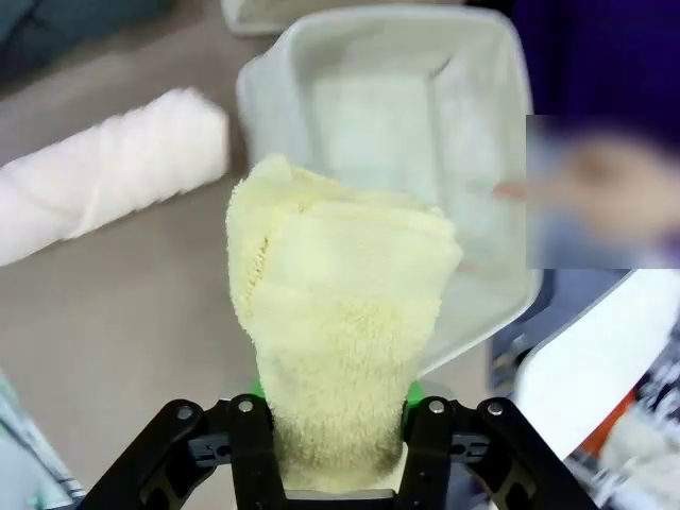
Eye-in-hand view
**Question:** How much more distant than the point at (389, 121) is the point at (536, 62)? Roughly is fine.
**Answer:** 9cm

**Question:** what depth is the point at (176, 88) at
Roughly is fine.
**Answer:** 28cm

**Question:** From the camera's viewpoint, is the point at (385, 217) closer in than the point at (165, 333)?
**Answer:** Yes

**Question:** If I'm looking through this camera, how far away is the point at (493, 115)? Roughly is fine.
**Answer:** 33cm

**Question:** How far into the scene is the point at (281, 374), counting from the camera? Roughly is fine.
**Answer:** 11cm

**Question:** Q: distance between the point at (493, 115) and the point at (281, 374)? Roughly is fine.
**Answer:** 33cm

